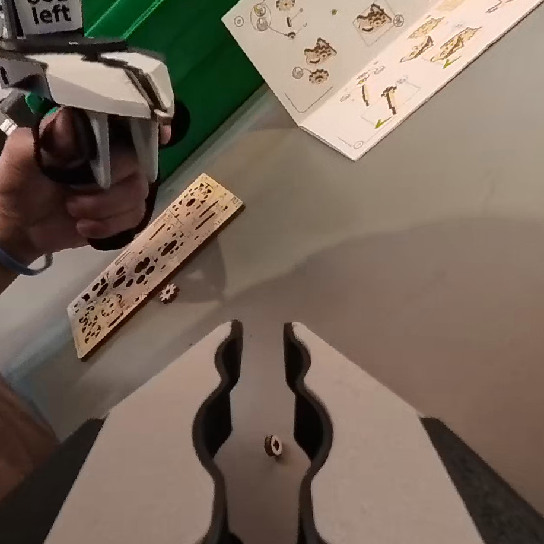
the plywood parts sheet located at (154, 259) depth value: 15.0in
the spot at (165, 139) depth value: 12.2in
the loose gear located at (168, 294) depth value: 13.0in
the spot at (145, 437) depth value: 3.3in
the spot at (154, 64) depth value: 10.6in
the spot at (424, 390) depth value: 7.1in
